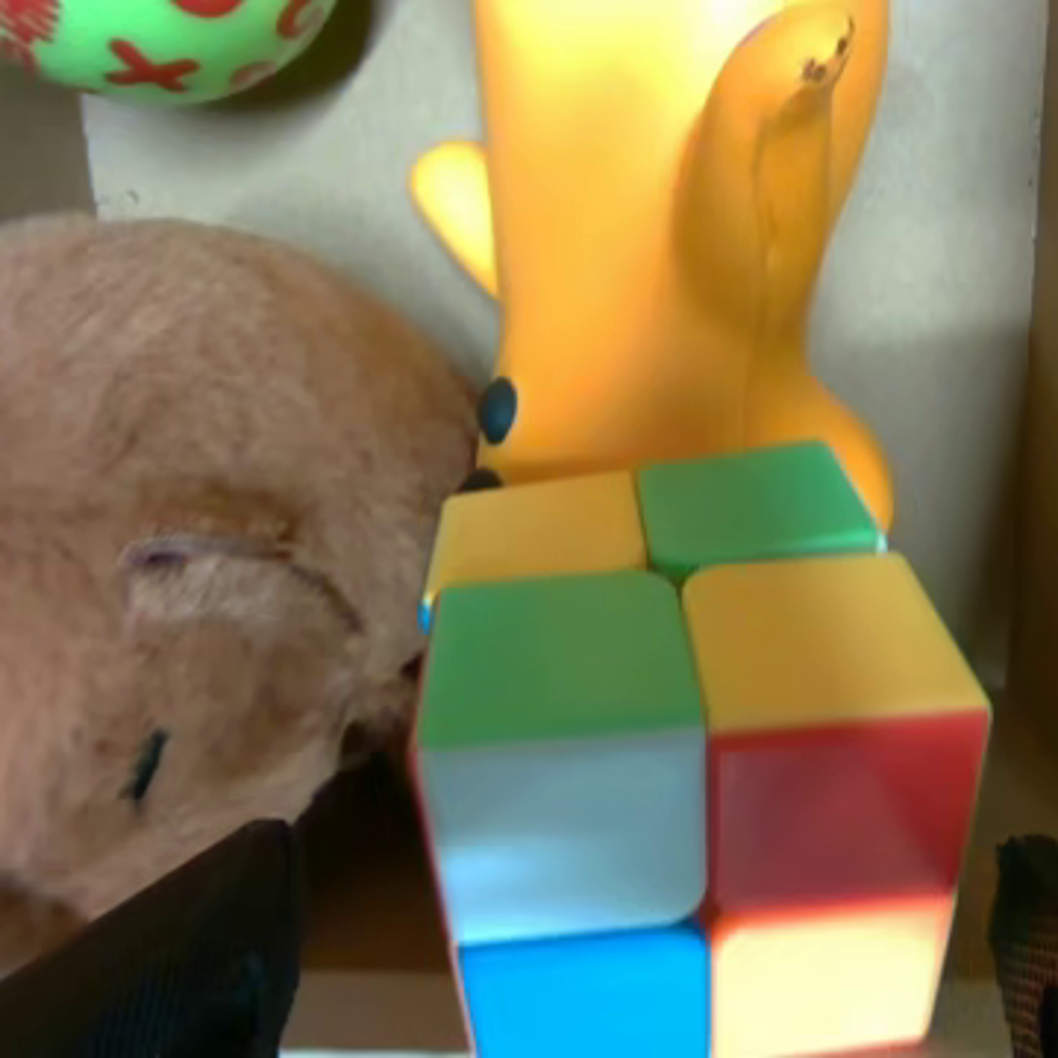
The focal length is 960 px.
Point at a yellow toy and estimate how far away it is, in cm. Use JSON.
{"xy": [636, 216], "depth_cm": 12.0}
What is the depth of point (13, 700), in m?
0.10
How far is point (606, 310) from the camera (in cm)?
12.5
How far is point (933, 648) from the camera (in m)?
0.09
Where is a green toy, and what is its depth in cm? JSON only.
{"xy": [171, 54], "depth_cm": 13.5}
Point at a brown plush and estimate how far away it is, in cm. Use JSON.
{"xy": [69, 636], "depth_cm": 9.8}
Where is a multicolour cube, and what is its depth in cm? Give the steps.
Location: (706, 718)
Edges: (423, 804), (988, 724)
Size in pixels = √((988 - 423)² + (804 - 724)²) = 571 px
Real size ≈ 4.8 cm
Depth = focal length × real size / size in pixels = 960 × 4.8 / 571 = 8.1 cm
